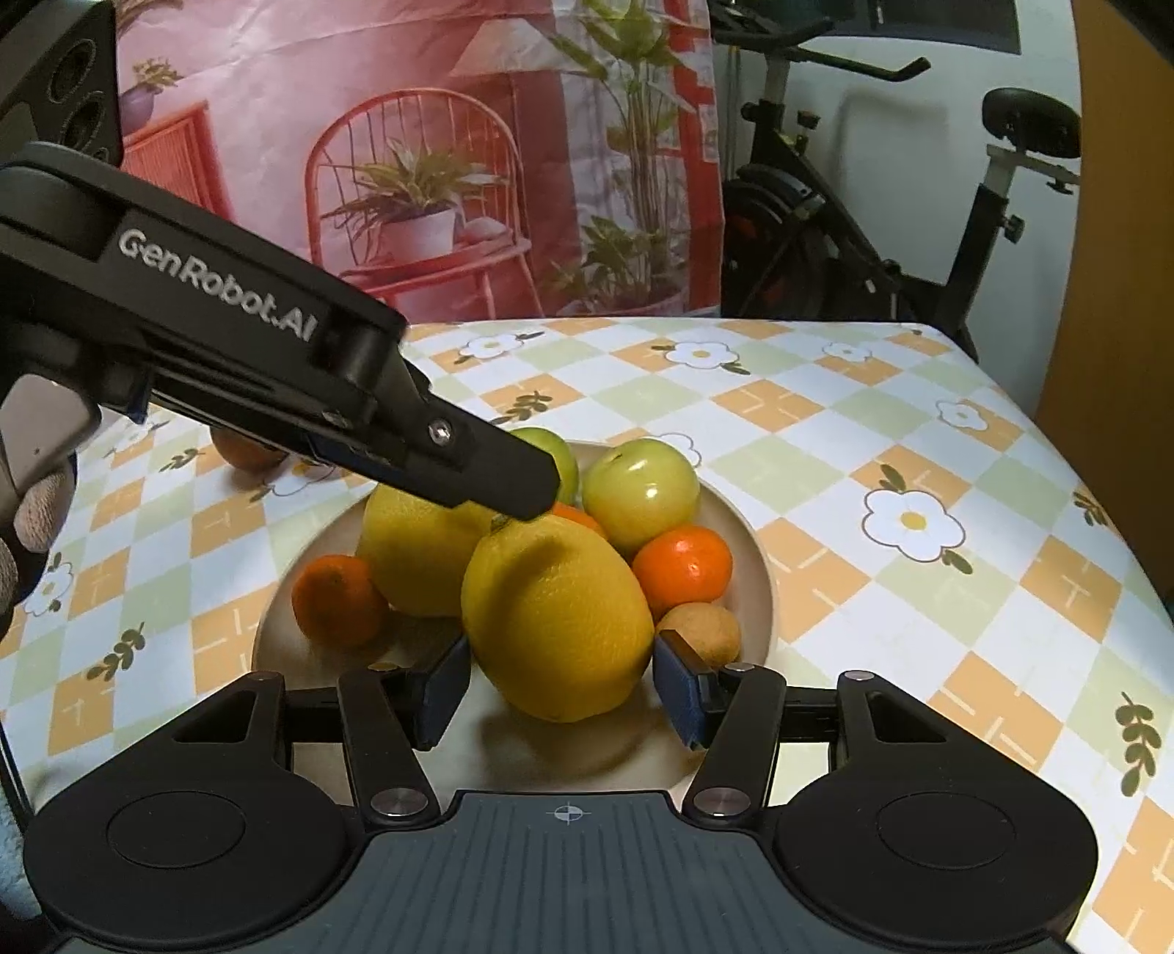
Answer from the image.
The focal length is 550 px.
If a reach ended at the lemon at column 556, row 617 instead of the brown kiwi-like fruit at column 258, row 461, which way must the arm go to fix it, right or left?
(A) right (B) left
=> B
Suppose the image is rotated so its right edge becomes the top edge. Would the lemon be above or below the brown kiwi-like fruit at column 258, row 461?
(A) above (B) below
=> A
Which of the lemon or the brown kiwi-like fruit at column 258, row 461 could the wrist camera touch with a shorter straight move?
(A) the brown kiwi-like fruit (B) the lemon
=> B
